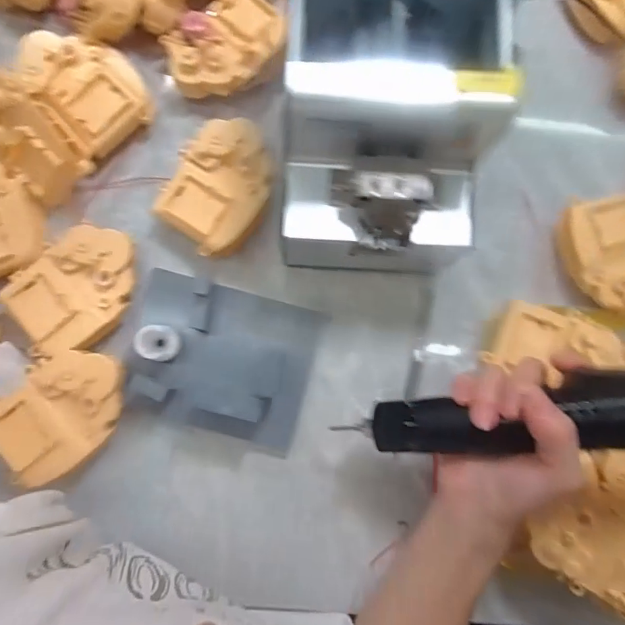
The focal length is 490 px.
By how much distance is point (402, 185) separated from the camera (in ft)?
0.972

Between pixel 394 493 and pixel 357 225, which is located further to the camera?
pixel 394 493

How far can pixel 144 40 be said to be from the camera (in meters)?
0.404

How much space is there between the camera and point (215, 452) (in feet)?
1.214

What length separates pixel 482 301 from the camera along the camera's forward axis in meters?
0.396

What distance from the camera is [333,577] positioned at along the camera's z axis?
36.2 centimetres

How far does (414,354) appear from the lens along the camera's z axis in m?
0.386

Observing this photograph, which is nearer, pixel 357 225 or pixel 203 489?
pixel 357 225

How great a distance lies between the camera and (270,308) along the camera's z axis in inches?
15.07

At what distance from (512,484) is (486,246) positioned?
0.666ft

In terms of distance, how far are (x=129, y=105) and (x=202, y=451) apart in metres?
0.270

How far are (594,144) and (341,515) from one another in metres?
0.367

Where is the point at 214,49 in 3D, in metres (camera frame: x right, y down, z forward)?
(-0.076, -0.202, 0.375)

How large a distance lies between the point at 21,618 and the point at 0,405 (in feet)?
0.555

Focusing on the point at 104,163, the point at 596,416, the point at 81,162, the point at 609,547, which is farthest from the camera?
the point at 104,163

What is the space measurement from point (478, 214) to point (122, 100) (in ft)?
0.979

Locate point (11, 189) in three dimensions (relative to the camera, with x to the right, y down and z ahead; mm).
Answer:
(-223, -91, 361)

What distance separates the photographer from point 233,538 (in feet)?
1.193

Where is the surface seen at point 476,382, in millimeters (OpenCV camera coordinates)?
(98, 42, 292)

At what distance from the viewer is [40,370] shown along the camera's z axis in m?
0.342

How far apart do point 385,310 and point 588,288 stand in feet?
0.513

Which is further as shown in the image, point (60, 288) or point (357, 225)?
point (60, 288)

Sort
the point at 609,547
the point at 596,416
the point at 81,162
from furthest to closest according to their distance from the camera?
the point at 81,162 > the point at 609,547 > the point at 596,416
